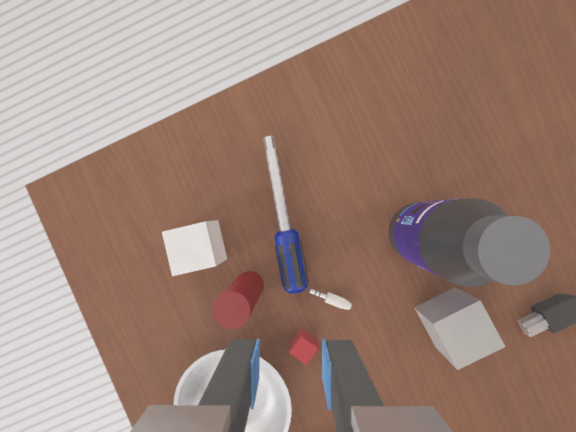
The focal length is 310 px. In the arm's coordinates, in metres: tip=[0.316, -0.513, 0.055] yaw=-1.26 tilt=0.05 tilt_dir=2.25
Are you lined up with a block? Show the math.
Block: at (303, 346)
Going straight down, the gripper lands at: (296, 301)
Offset right in the picture ~ 0.006 m
Offset up in the picture ~ -0.029 m
Picture right, in the arm's axes = (cos(yaw), sin(yaw)) = (cos(-1.26), sin(-1.26)) = (0.306, -0.952)
Picture up, in the arm's axes = (-sin(yaw), cos(yaw)) = (0.952, 0.306)
Move = offset right * picture right + offset up * picture up = 0.006 * (0.306, -0.952) + (-0.029) * (0.952, 0.306) = (-0.026, -0.015) m
New position = tip + move = (0.316, -0.513) + (-0.026, -0.015) = (0.290, -0.528) m
Length of the move = sqrt((-0.026)**2 + (-0.015)**2) = 0.030 m
Lined up (within 0.02 m)? 0.030 >= 0.02, so no
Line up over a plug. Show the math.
Plug: at (333, 300)
Going straight down, the gripper lands at: (296, 301)
Offset right in the picture ~ 0.028 m
Offset up in the picture ~ 0.003 m
Picture right, in the arm's axes = (cos(yaw), sin(yaw)) = (cos(-1.26), sin(-1.26)) = (0.306, -0.952)
Picture up, in the arm's axes = (-sin(yaw), cos(yaw)) = (0.952, 0.306)
Move = offset right * picture right + offset up * picture up = 0.028 * (0.306, -0.952) + 0.003 * (0.952, 0.306) = (0.011, -0.026) m
New position = tip + move = (0.316, -0.513) + (0.011, -0.026) = (0.327, -0.539) m
Length of the move = sqrt(0.011**2 + (-0.026)**2) = 0.028 m
Lined up to begin with (within 0.02 m)? 0.028 >= 0.02, so no
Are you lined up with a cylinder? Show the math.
Cylinder: at (238, 301)
Going straight down, the gripper lands at: (296, 301)
Offset right in the picture ~ -0.034 m
Offset up in the picture ~ 0.018 m
Picture right, in the arm's axes = (cos(yaw), sin(yaw)) = (cos(-1.26), sin(-1.26)) = (0.306, -0.952)
Picture up, in the arm's axes = (-sin(yaw), cos(yaw)) = (0.952, 0.306)
Move = offset right * picture right + offset up * picture up = -0.034 * (0.306, -0.952) + 0.018 * (0.952, 0.306) = (0.007, 0.038) m
New position = tip + move = (0.316, -0.513) + (0.007, 0.038) = (0.323, -0.475) m
Length of the move = sqrt(0.007**2 + 0.038**2) = 0.039 m
Lined up (within 0.02 m)? 0.039 >= 0.02, so no
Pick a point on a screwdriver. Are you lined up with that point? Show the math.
Screwdriver: at (286, 236)
Going straight down, the gripper lands at: (296, 301)
Offset right in the picture ~ -0.007 m
Offset up in the picture ~ 0.055 m
Picture right, in the arm's axes = (cos(yaw), sin(yaw)) = (cos(-1.26), sin(-1.26)) = (0.306, -0.952)
Picture up, in the arm's axes = (-sin(yaw), cos(yaw)) = (0.952, 0.306)
Move = offset right * picture right + offset up * picture up = -0.007 * (0.306, -0.952) + 0.055 * (0.952, 0.306) = (0.050, 0.023) m
New position = tip + move = (0.316, -0.513) + (0.050, 0.023) = (0.366, -0.490) m
Length of the move = sqrt(0.050**2 + 0.023**2) = 0.055 m
Lined up (within 0.02 m)? 0.055 >= 0.02, so no
